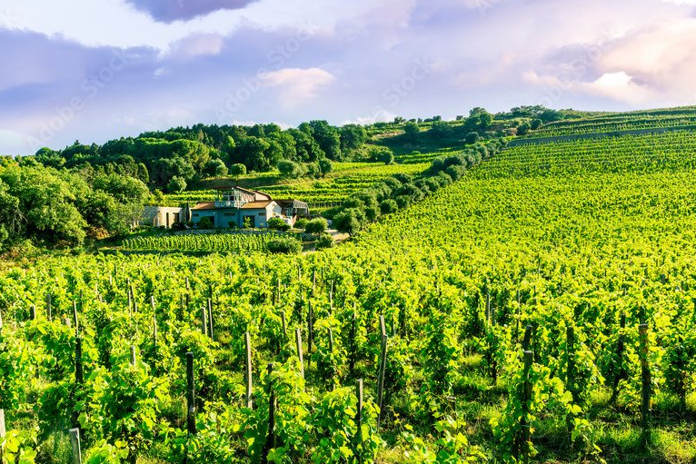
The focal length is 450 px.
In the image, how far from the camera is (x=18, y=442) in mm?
4056

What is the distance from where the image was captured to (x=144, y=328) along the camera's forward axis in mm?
9979

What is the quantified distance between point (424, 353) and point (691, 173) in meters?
65.6

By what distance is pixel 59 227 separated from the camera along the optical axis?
38.1m

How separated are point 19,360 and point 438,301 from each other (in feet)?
29.8

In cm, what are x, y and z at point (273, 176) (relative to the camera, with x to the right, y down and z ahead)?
(-1323, -966, 7938)

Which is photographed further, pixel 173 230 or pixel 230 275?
pixel 173 230

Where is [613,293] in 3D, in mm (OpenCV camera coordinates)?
(6583, 1566, 11627)

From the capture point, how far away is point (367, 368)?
1003cm

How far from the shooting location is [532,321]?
32.8ft

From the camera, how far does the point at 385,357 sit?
26.1 ft

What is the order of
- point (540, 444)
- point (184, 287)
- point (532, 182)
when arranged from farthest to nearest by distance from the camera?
point (532, 182)
point (184, 287)
point (540, 444)

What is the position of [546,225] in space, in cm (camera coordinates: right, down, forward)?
(1835, -49, 4337)

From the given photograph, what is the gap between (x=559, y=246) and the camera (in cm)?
3415

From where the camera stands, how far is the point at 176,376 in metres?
8.56

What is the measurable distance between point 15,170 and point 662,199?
61744mm

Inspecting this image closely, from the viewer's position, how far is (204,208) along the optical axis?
191 feet

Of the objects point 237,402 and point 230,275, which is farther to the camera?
point 230,275

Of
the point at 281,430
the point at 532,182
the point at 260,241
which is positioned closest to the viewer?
the point at 281,430

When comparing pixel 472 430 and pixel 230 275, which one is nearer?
pixel 472 430

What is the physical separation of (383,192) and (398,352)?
51686 mm

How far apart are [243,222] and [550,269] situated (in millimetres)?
40613

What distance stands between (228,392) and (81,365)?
2603 millimetres
